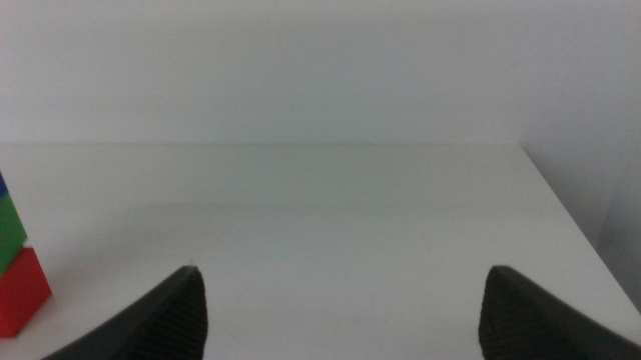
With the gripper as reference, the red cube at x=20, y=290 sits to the left.
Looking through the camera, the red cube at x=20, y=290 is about 35 cm away.
